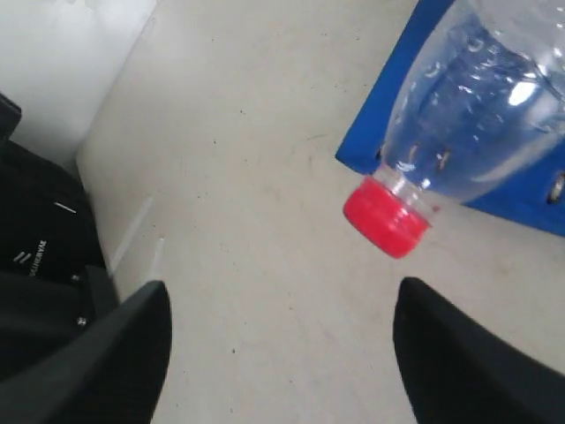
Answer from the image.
Compare the binder at pixel (365, 140) with point (448, 168): which one is closer to the camera? Point (448, 168).
Compare the cap at pixel (385, 216) with point (26, 223): which one is closer to the camera? The cap at pixel (385, 216).
Compare point (67, 203) with point (489, 306): which one is closer to the camera? Point (489, 306).
Compare point (374, 323) with point (132, 218): which one is closer to the camera? Point (374, 323).
